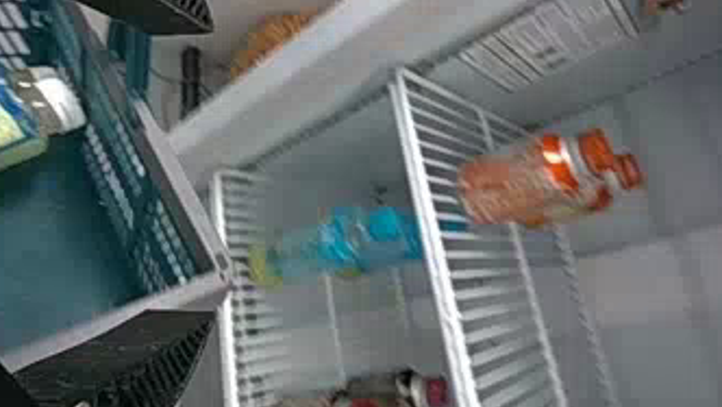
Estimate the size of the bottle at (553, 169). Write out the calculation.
Physical size ≈ 12.9 cm
Edges: (461, 195), (612, 154)
Size in pixels = √((612 - 461)² + (195 - 154)²) = 156 px
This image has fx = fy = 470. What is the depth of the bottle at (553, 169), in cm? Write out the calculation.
Depth = focal length · physical size / size in pixels = 470 · 12.9 / 156 = 38.9 cm
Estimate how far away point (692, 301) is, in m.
0.547
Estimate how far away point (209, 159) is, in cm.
59.4
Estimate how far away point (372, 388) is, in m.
0.572
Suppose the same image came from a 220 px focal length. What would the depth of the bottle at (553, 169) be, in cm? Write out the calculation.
Depth = focal length · physical size / size in pixels = 220 · 12.9 / 156 = 18.2 cm
